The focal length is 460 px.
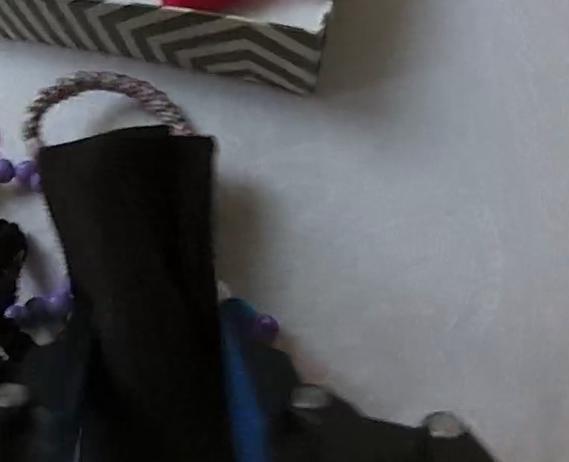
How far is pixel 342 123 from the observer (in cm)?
16.1

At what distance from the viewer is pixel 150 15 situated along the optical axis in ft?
0.441

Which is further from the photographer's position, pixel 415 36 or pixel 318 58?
pixel 415 36

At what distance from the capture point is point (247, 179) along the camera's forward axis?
0.504ft

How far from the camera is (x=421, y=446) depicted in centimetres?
7.6

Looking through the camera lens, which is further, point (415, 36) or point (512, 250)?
point (415, 36)

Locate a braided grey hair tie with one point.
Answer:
[99,91]

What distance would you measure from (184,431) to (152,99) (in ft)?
0.375

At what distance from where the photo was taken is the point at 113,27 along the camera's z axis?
14.4 centimetres

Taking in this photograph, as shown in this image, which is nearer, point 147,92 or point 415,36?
point 147,92

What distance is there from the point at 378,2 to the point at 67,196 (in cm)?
15.3

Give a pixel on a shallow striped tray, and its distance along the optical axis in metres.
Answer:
(99, 32), 0.149 metres

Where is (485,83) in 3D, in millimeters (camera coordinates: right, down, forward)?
(87, -57, 170)

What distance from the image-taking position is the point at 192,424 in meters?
0.099

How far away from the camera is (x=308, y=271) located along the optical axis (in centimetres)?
14.6

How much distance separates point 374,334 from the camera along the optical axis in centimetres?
14.1

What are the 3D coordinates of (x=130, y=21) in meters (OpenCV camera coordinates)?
(-0.051, -0.074, 0.140)

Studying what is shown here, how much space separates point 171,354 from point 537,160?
0.500 ft

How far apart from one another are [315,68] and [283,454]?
4.61 inches
